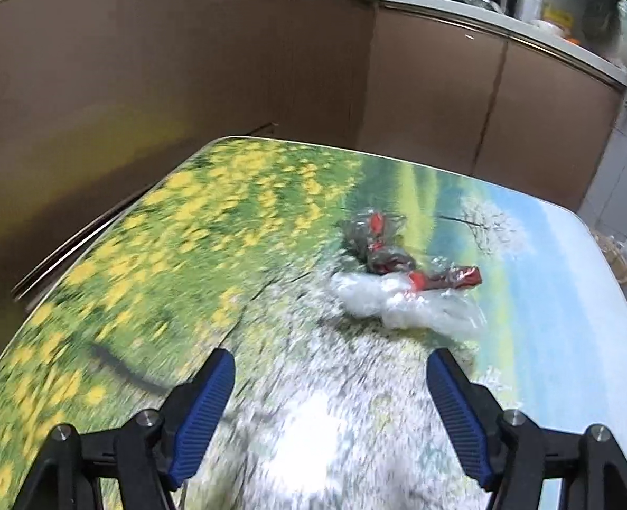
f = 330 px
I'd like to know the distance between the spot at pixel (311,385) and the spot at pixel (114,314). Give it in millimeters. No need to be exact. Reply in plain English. Straight-line distance, the spot at pixel (311,385) to the spot at pixel (114,314): 157 mm.
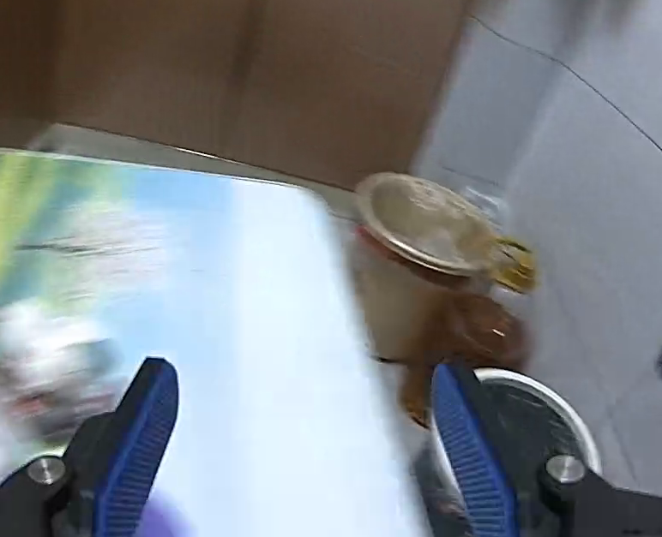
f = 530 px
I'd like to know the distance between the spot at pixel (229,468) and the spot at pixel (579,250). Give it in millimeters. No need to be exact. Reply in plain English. Straight-line distance, the spot at pixel (229,468) to the spot at pixel (579,250): 693 mm.
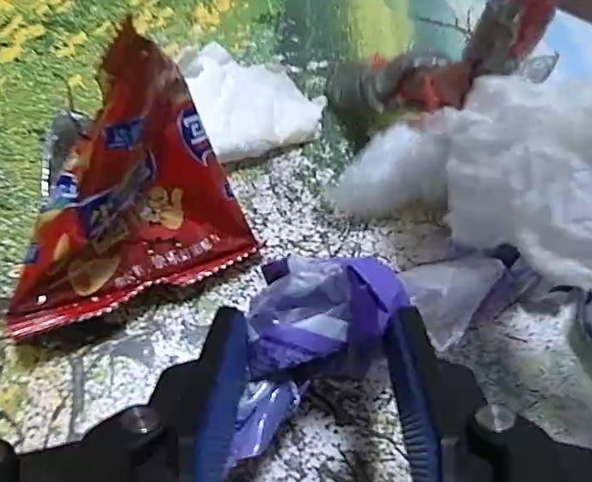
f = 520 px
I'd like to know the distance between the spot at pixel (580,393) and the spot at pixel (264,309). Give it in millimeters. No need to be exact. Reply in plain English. Straight-line distance, the spot at pixel (580,393) to the spot at pixel (264,309): 130 mm.
